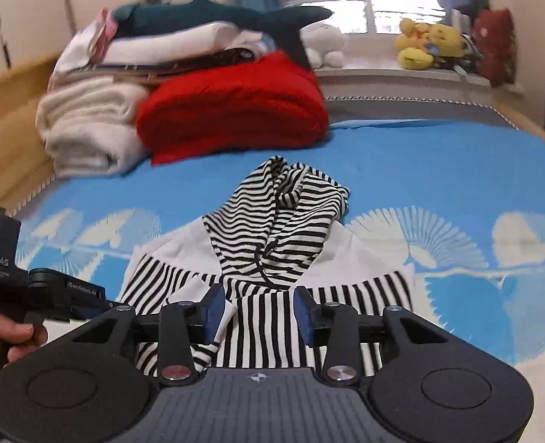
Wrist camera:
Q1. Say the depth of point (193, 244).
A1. 48.6 cm

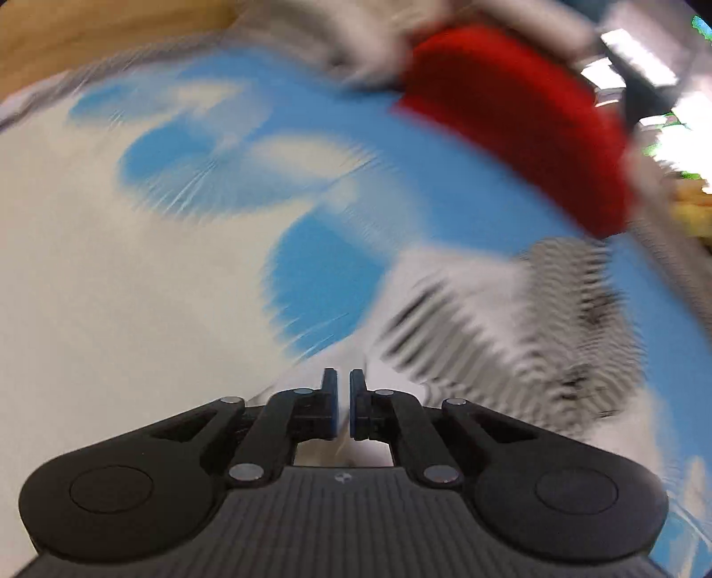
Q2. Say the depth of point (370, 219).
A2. 37.6 cm

